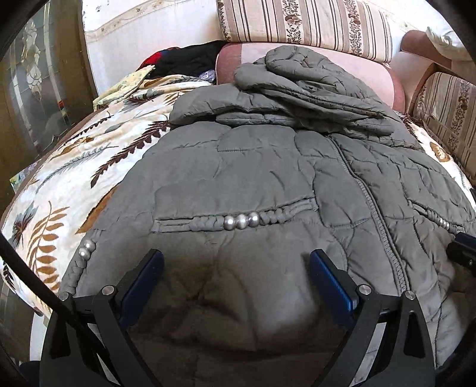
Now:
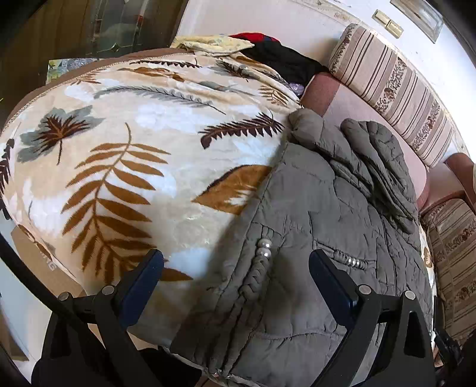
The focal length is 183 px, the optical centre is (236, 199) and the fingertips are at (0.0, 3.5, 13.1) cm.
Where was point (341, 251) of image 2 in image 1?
[204, 216]
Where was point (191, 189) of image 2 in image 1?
[77, 225]
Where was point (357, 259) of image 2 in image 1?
[251, 214]
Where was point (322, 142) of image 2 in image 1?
[192, 108]
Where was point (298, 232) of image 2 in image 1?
[130, 220]
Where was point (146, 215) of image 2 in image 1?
[55, 256]
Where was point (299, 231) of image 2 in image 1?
[132, 218]
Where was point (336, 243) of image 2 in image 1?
[193, 208]
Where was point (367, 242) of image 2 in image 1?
[280, 179]
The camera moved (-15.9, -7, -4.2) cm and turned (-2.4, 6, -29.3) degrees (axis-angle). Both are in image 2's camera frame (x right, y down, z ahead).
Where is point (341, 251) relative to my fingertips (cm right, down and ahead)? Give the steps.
In image 1: (204, 216)
Lens distortion: too large to triangulate
Depth ≈ 17.8 cm
Right of the camera ≈ 11.8 cm
Down from the camera ≈ 6.0 cm
From the fingertips = (right, down, depth) - fingertips = (11.8, 6.0, 17.8) - (0.0, 3.5, 13.1) = (11.8, 2.5, 4.7) cm
Between the fingers? no
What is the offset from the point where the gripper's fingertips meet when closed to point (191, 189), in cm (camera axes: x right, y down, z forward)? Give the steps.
In image 1: (77, 225)
Lens distortion: too large to triangulate
Depth ≈ 18.1 cm
Right of the camera = (x - centre x) × depth / focal length = (191 - 236) × 18.1 / 183 = -4.5 cm
Down from the camera = (y - centre y) × depth / focal length = (189 - 199) × 18.1 / 183 = -1.0 cm
From the fingertips = (right, down, depth) - fingertips = (-4.5, -1.0, 18.1) - (0.0, 3.5, 13.1) = (-4.5, -4.5, 5.0) cm
Between the fingers? no
